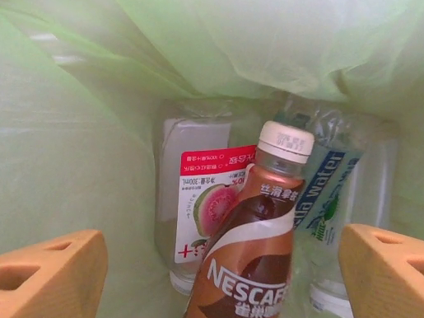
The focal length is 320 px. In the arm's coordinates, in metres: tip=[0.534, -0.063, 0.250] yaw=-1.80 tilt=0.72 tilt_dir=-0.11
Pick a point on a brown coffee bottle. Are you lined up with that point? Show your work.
Brown coffee bottle: at (249, 258)
Spot straight below the gripper: (237, 223)
Offset right in the picture ~ 0.007 m
Offset up in the picture ~ -0.019 m
Picture right, in the arm's axes = (cos(yaw), sin(yaw)) = (cos(-1.80), sin(-1.80)) = (-0.227, -0.974)
Picture up, in the arm's axes = (-sin(yaw), cos(yaw)) = (0.974, -0.227)
Move = offset right * picture right + offset up * picture up = 0.007 * (-0.227, -0.974) + (-0.019) * (0.974, -0.227) = (-0.020, -0.003) m
New position = tip + move = (0.534, -0.063) + (-0.020, -0.003) = (0.514, -0.066) m
Distance to move = sqrt((-0.020)**2 + (-0.003)**2) = 0.02022 m
Lined up (within 0.02 m)? 0.02022 >= 0.02, so no
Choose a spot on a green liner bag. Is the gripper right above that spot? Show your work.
Green liner bag: at (205, 2)
Spot straight below the gripper: (237, 223)
Offset right in the picture ~ -0.008 m
Offset up in the picture ~ 0.093 m
Picture right, in the arm's axes = (cos(yaw), sin(yaw)) = (cos(-1.80), sin(-1.80)) = (-0.227, -0.974)
Picture up, in the arm's axes = (-sin(yaw), cos(yaw)) = (0.974, -0.227)
Move = offset right * picture right + offset up * picture up = -0.008 * (-0.227, -0.974) + 0.093 * (0.974, -0.227) = (0.092, -0.013) m
New position = tip + move = (0.534, -0.063) + (0.092, -0.013) = (0.626, -0.076) m
Distance to move = sqrt(0.092**2 + (-0.013)**2) = 0.093 m
Lined up (within 0.02 m)? 0.093 >= 0.02, so no
